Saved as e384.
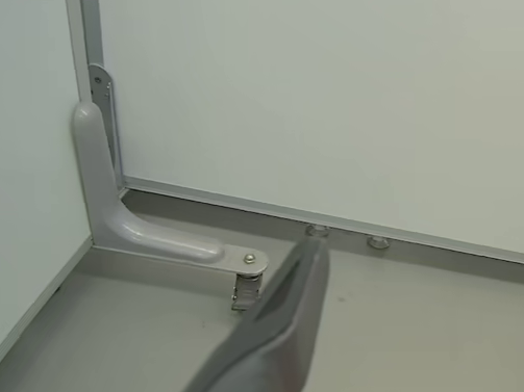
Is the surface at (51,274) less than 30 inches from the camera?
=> Yes
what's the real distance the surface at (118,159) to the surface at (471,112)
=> 20.2 inches
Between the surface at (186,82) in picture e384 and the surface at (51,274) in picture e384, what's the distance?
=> 11.6 inches
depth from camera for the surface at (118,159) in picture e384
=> 33.1 inches
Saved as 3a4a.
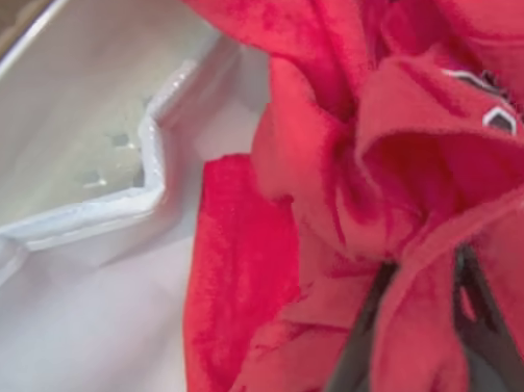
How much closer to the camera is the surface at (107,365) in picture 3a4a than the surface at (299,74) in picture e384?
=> 20.6 inches
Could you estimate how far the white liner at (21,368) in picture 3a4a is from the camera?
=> 6.7 inches
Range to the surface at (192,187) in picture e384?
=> 33.1 inches
